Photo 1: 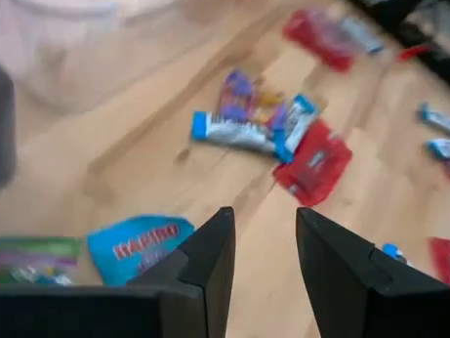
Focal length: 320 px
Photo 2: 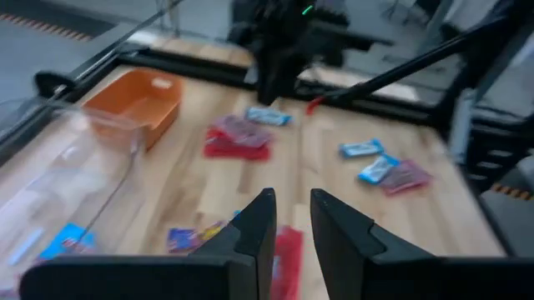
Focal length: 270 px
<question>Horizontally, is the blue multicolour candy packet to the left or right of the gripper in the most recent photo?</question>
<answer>right</answer>
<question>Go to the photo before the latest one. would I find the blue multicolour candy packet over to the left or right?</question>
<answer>left</answer>
